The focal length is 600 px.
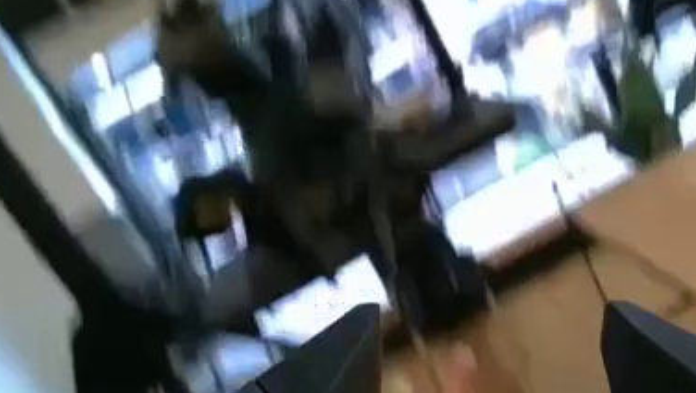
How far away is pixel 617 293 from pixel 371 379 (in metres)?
0.596

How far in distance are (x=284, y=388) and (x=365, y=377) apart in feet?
0.057

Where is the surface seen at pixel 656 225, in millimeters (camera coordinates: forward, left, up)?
(402, -221, -20)

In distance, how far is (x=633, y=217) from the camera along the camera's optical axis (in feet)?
1.402

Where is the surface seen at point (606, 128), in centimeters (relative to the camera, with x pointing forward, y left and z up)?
(65.9, -29.8, 7.9)

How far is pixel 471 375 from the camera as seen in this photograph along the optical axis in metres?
0.622

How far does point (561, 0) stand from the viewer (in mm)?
2827

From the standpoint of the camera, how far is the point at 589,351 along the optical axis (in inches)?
21.65

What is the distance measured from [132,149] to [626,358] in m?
3.355

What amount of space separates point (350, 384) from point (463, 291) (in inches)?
27.32

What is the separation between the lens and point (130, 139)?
324.7cm

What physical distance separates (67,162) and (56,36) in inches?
23.71

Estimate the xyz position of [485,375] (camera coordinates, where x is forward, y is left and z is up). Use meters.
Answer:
(0.607, -0.145, -0.187)

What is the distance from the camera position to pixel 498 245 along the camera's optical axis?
82.0 centimetres

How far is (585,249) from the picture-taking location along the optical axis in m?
0.734

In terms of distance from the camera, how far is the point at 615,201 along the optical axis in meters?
0.470

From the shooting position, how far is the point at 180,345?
0.775 meters

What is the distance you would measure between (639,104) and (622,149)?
5.5 centimetres
